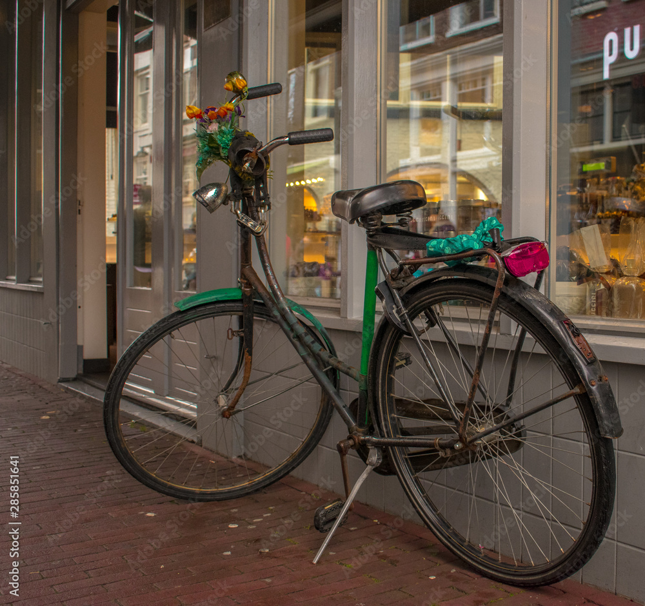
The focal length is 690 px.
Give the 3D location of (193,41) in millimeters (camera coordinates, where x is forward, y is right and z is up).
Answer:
(5285, -986, 2004)

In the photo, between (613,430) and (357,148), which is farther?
(357,148)

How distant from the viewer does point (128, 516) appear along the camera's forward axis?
3.25 m

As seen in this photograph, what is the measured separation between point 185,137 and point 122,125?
1.02 meters

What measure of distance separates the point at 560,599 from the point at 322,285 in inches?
85.9

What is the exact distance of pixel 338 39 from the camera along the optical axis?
4.01 m

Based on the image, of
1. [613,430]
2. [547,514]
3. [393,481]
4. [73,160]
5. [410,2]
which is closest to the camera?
[613,430]

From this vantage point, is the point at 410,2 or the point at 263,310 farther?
the point at 410,2

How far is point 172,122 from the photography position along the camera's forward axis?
5449 millimetres

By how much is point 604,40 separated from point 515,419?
227 centimetres

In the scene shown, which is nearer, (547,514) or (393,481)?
(547,514)

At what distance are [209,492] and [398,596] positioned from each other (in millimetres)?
1218

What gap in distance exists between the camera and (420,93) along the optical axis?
4590mm

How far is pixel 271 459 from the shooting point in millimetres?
3953

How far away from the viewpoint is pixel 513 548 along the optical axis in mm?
2709

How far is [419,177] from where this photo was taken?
4305mm

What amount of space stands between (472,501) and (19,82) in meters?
7.76

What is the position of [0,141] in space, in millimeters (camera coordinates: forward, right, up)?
(8883, -4149, 2081)

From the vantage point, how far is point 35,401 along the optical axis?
607 cm

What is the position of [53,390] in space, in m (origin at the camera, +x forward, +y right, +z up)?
(6.54, -2.55, -0.84)

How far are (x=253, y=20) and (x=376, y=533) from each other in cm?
297

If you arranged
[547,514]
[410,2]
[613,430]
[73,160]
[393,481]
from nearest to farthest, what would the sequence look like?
[613,430]
[547,514]
[393,481]
[410,2]
[73,160]

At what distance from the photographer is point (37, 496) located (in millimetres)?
3543
